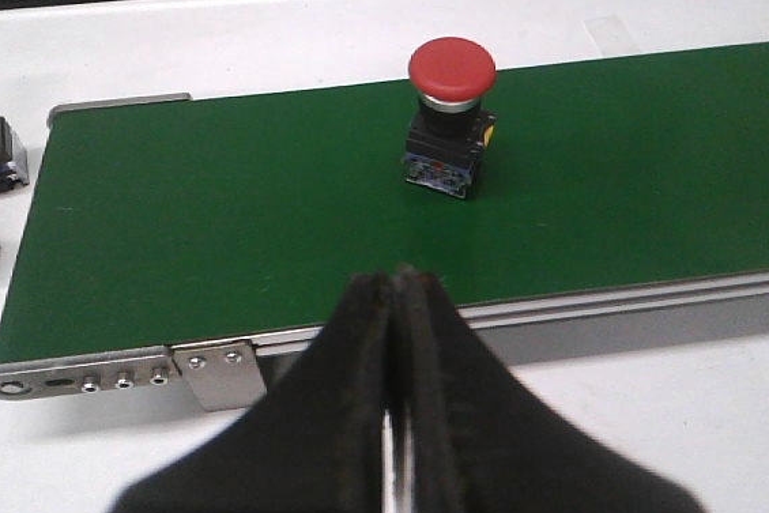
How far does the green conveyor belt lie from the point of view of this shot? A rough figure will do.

Estimated at 33 cm.

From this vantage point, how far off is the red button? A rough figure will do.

It's 28 cm away.

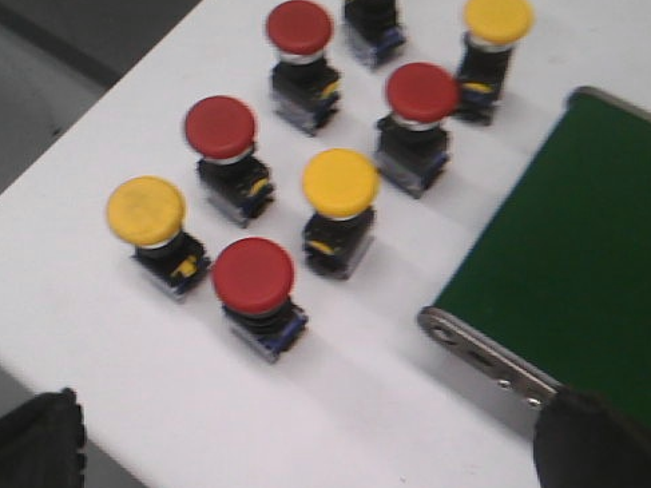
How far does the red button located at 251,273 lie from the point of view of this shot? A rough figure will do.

Estimated at 30 cm.

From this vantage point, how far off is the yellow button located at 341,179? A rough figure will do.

It's 32 cm away.

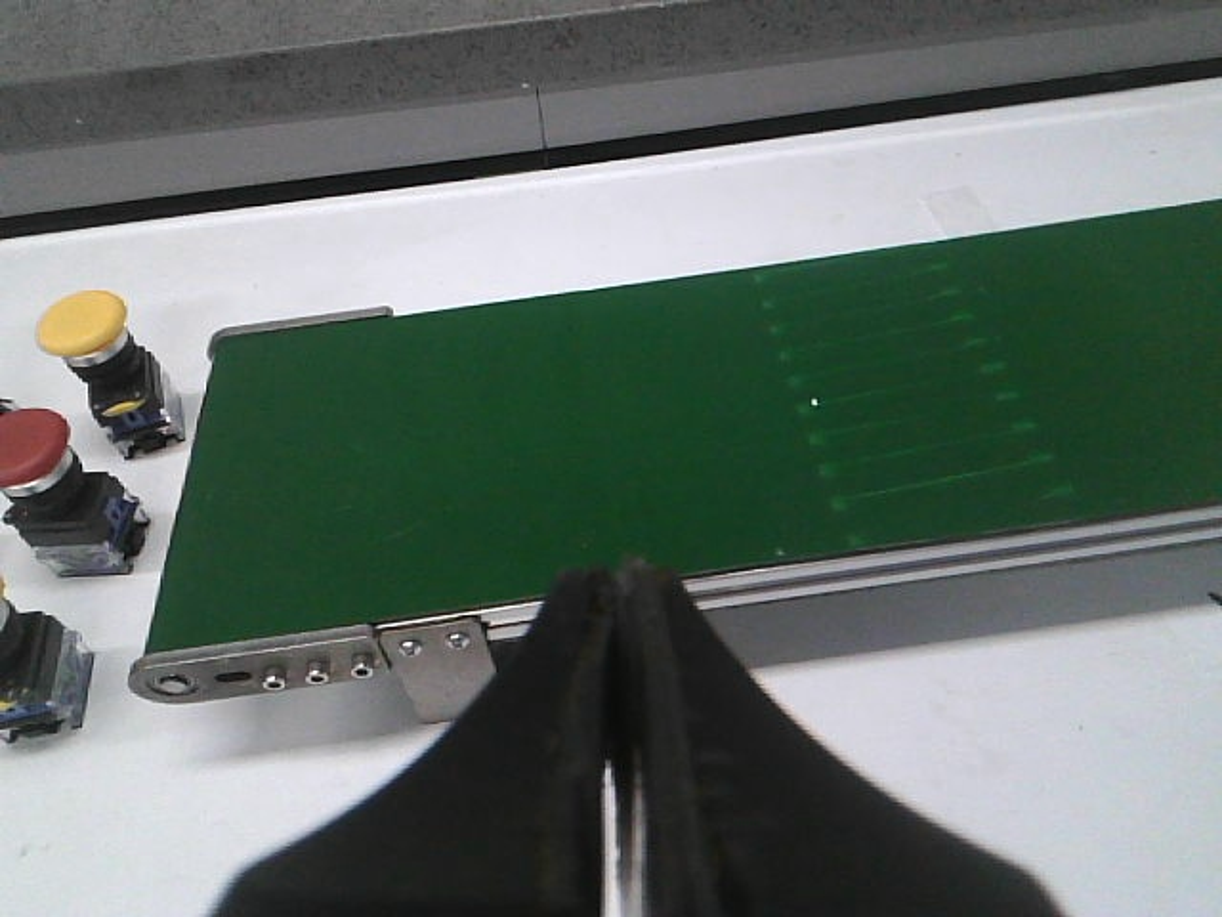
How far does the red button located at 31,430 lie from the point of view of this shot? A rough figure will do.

Estimated at 37 cm.

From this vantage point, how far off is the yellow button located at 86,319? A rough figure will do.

It's 41 cm away.

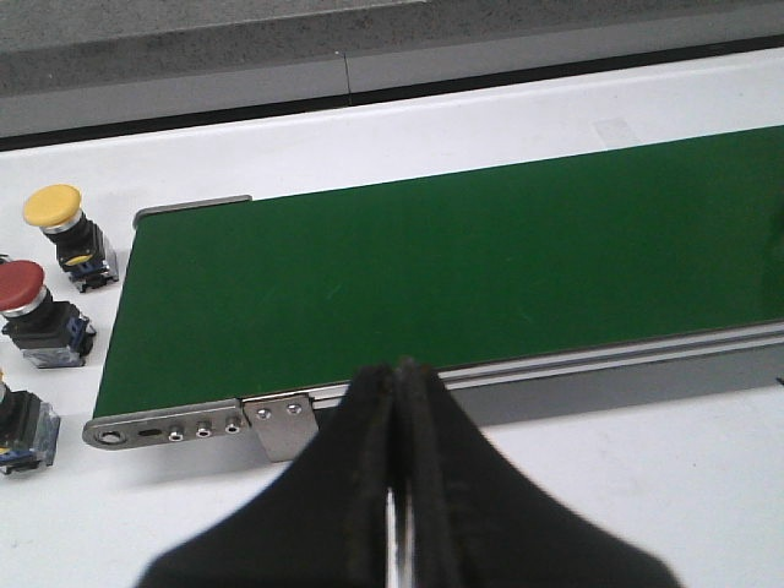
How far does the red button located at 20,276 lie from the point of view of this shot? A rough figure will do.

Estimated at 36 cm.

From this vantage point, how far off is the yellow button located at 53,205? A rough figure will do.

It's 40 cm away.

